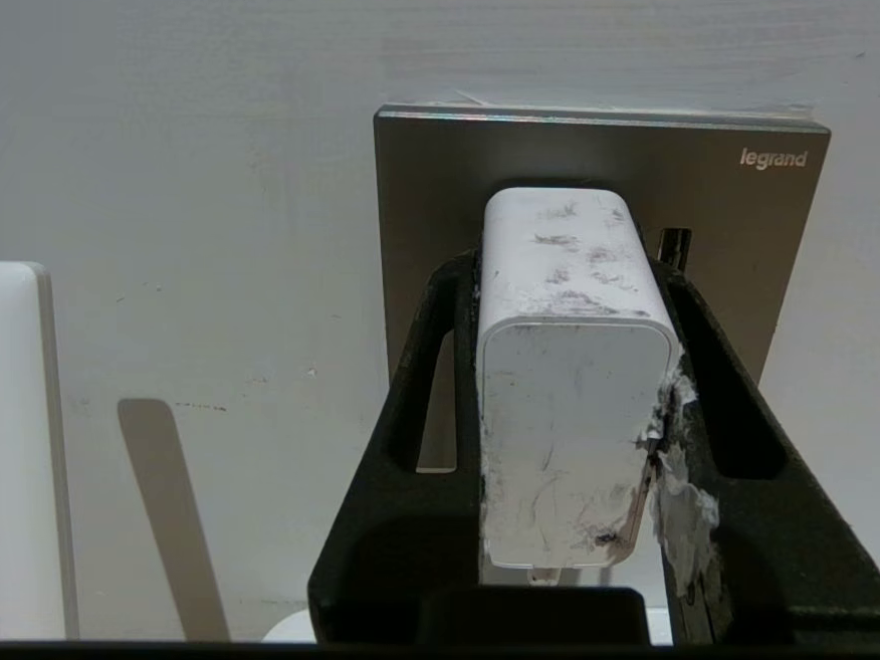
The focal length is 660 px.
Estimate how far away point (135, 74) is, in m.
0.121
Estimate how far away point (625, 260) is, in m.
0.095
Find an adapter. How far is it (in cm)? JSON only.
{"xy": [576, 339], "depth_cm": 8.4}
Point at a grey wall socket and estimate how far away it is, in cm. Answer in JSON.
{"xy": [603, 163], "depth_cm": 11.7}
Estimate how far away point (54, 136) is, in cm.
12.8
